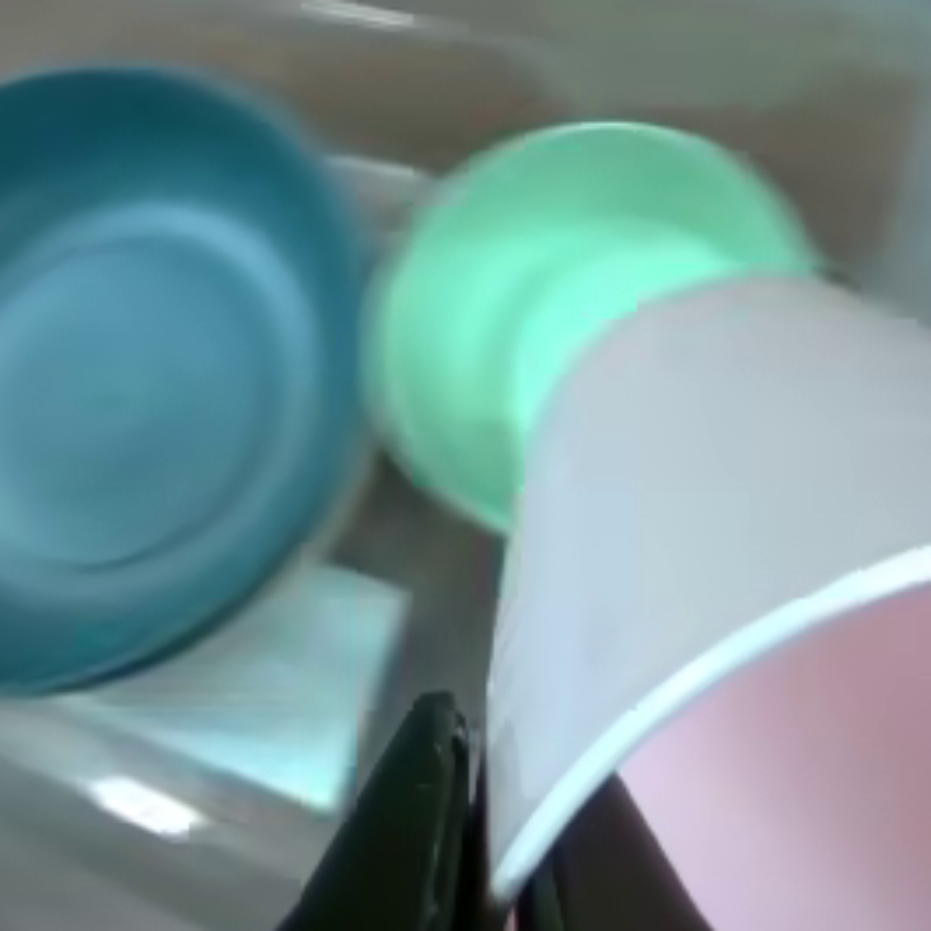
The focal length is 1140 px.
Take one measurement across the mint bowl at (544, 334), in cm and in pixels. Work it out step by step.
Physical span ≈ 12.2 cm
Opposite edges: (385, 436), (723, 148)
Span in pixels = √((723 - 385)² + (436 - 148)²) = 444 px
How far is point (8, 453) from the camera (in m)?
0.387
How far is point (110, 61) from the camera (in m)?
0.410
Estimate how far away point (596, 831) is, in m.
0.067
